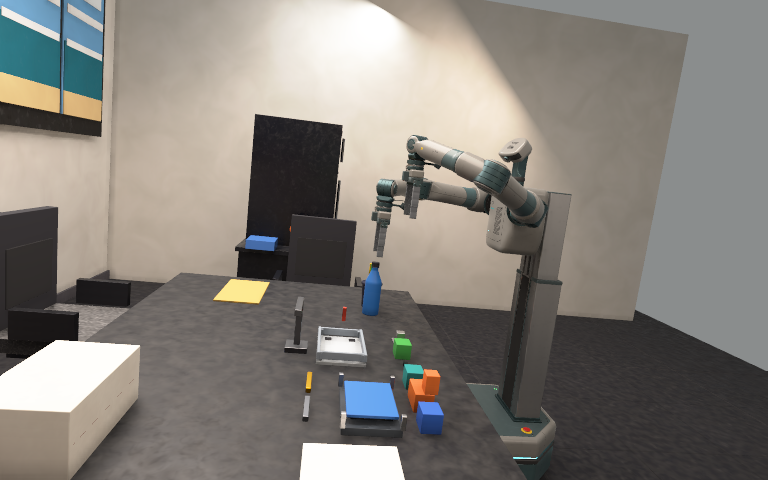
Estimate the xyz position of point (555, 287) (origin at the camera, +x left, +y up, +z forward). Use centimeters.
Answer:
(-76.7, -21.3, 210.7)

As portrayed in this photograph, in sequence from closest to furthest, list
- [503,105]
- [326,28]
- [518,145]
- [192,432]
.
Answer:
[192,432], [518,145], [326,28], [503,105]

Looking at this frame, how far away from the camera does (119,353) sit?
1.026 meters

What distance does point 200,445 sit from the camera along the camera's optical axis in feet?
3.116

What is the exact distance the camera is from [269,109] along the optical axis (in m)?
4.534

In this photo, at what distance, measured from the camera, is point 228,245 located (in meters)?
4.687

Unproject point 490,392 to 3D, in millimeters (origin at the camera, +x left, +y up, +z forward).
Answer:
(-555, -795, 2456)

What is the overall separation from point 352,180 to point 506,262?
1.859m

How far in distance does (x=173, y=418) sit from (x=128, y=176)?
161.19 inches

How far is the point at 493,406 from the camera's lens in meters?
2.305

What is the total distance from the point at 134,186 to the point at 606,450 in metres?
4.404

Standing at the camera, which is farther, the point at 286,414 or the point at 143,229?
the point at 143,229

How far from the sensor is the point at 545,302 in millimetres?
2113

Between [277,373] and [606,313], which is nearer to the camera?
[277,373]

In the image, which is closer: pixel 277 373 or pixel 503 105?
pixel 277 373

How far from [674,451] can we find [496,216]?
5.694ft

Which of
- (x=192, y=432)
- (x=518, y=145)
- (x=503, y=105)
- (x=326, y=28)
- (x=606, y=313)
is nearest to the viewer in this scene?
(x=192, y=432)

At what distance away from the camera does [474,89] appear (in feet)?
15.509

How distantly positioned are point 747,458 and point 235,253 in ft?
13.835

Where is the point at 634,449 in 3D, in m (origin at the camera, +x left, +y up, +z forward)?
(-1.362, -1.139, 2.561)

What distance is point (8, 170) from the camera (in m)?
3.048

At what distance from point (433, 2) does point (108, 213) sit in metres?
3.729

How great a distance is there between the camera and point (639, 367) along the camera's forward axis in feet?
12.616
